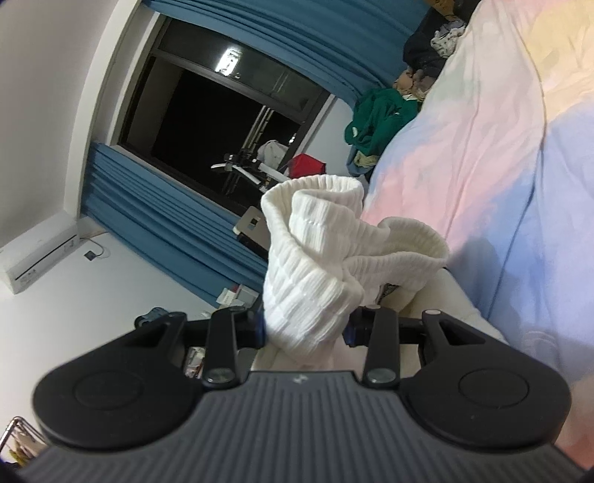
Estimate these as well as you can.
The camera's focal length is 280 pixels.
The spot at pixel 204,41 — depth? Measure in feet. No need to be exact. Just the number.
5
The spot at pixel 197,172 — depth? Measure in feet. No need to be exact. Just the number.
7
The spot at pixel 456,22 — depth? Measure in feet. No need to be exact. Just the number.
3
The spot at pixel 119,139 — depth? Measure in feet. No need to be exact. Just the number.
6
The spot at pixel 310,82 — depth? Measure in feet. No need to be exact. Just the number.
5
The spot at pixel 129,162 — depth? Measure in feet. No need to be exact. Just the number.
6
Quick one: depth of the spot at pixel 253,22? Measure in feet. No need to be exact. Just the number.
4
